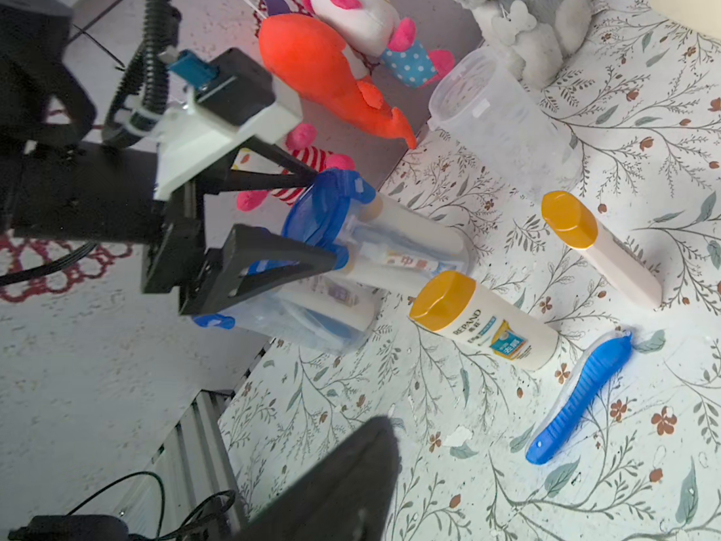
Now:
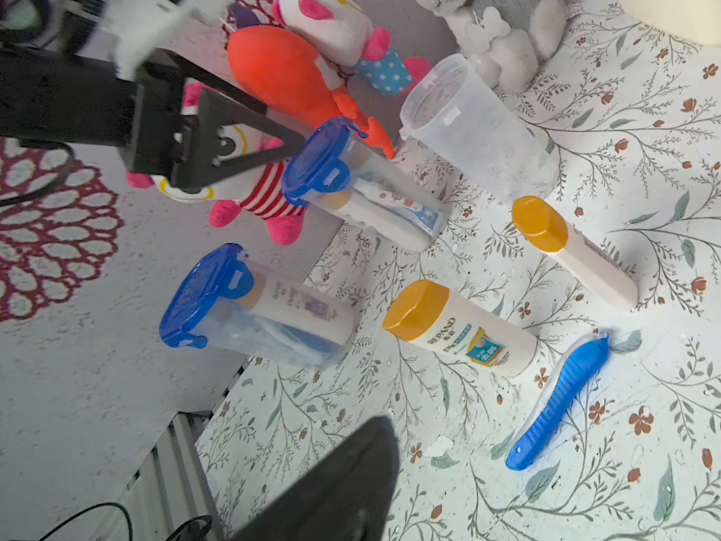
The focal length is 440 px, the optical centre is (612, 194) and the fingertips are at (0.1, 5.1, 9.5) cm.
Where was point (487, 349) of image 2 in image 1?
[510, 342]
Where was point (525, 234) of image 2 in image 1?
[554, 229]
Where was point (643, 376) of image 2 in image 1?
[666, 376]
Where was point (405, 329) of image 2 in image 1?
[431, 319]
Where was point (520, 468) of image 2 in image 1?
[540, 462]
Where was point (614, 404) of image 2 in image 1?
[636, 403]
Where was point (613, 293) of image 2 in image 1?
[638, 292]
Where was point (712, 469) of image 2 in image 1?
out of view
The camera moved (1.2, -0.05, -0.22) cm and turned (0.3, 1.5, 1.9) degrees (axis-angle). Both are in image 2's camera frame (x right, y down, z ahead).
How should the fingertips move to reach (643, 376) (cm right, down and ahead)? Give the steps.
Match in image 1: (666, 376)
Lens distortion: small
Corrected for the turn = (666, 376) rotated by (-0.3, -1.5, -1.9) degrees = (660, 376)
Shift in x = 660 − 643 = 17 px
Pixels from centre = 660 − 612 = 48 px
Depth = (focal length × move right − pixels from centre × move ahead) ÷ shift = (440 × 1.2 − 48 × (-0.22)) ÷ 17 = (528 − (-10.56)) ÷ 17 = 538.56 ÷ 17 = 31.7 cm
Right of the camera ≈ 2.2 cm
Down from the camera ≈ 12.2 cm
Offset = (right, down, depth) − fingertips = (2.2, 12.2, 31.7) − (0.1, 5.1, 9.5) = (2.1, 7.1, 22.2) cm
Between the fingers? no
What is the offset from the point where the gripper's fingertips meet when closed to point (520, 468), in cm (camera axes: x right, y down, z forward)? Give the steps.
Match in image 1: (540, 462)
Lens distortion: small
Corrected for the turn = (540, 462) rotated by (-0.3, -1.5, -1.9) degrees = (537, 469)
Shift in x = 537 − 520 = 17 px
Pixels from centre = 537 − 612 = -75 px
Depth = (focal length × move right − pixels from centre × move ahead) ÷ shift = (440 × 1.2 − (-75) × (-0.22)) ÷ 17 = (528 − 16.5) ÷ 17 = 511.5 ÷ 17 = 30.1 cm
Right of the camera ≈ -6.3 cm
Down from the camera ≈ 17.5 cm
Offset = (right, down, depth) − fingertips = (-6.3, 17.5, 30.1) − (0.1, 5.1, 9.5) = (-6.4, 12.4, 20.6) cm
Between the fingers? no
